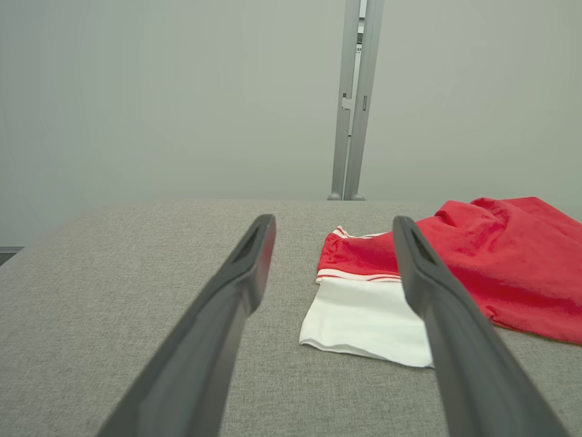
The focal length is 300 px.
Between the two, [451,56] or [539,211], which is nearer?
[539,211]

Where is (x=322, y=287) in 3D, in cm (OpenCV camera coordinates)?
(3.1, 6.7, 28.8)

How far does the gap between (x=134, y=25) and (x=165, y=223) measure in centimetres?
49.0

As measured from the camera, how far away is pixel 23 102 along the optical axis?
70.8 centimetres

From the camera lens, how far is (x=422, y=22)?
61.9 cm

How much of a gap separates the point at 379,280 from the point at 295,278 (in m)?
0.087

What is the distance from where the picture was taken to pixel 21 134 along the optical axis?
0.744m

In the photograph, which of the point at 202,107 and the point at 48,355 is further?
the point at 202,107

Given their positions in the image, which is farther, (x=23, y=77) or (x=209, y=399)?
(x=23, y=77)

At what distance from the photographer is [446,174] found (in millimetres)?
794

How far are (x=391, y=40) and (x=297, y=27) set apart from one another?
0.216 meters

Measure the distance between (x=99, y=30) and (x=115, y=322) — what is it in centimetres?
65.8

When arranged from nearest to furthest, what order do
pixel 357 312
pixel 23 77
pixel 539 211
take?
pixel 357 312, pixel 539 211, pixel 23 77

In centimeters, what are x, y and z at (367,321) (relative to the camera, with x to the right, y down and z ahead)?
(6.6, 9.0, 25.5)

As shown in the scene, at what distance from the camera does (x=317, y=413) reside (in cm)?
20.5

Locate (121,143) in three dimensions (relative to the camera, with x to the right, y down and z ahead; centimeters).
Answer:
(-41.3, -18.4, 75.8)

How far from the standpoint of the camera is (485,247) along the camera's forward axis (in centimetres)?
29.2

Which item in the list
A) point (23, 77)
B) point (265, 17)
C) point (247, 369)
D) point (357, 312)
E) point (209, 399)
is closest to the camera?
point (209, 399)

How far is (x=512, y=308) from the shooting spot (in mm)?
259

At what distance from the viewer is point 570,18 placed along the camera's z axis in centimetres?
59.8

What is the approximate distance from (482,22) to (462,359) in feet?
2.756

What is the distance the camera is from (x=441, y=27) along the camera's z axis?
24.49 inches

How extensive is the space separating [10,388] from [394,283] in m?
0.312
